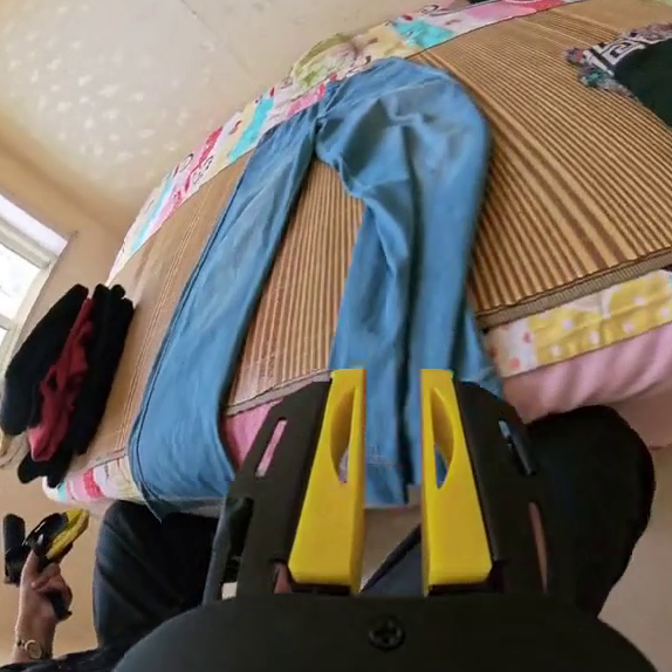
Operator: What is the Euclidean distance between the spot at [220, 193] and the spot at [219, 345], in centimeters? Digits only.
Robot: 56.7
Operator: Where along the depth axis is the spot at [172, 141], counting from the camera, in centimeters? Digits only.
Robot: 153.9
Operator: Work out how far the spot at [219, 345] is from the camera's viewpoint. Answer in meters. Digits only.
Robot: 0.412
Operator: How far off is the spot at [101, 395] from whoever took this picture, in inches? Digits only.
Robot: 26.6
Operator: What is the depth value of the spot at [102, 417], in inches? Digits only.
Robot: 26.6
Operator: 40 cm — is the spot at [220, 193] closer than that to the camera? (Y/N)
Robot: N
